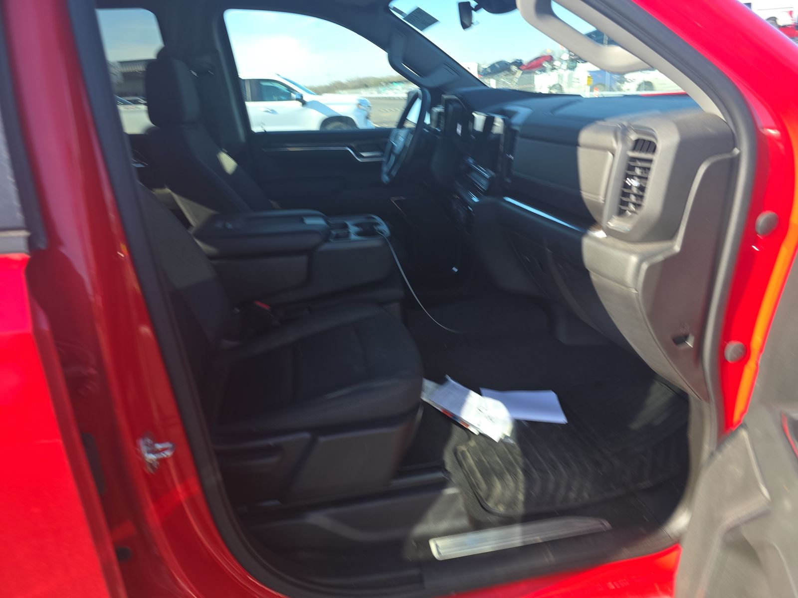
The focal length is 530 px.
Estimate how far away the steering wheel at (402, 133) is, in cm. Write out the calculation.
Edge pixels: (429, 91), (382, 181)
Actual size ≈ 40.3 cm
Size in pixels = sqrt((429 - 382)^2 + (181 - 91)^2) = 102 px
Depth = focal length * actual size / size in pixels = 530 * 40.3 / 102 = 209.4 cm
